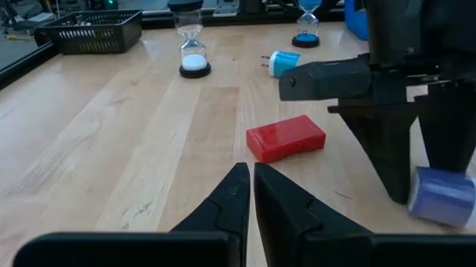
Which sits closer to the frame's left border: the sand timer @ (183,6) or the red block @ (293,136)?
the sand timer
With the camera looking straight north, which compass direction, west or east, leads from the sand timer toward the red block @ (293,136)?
east
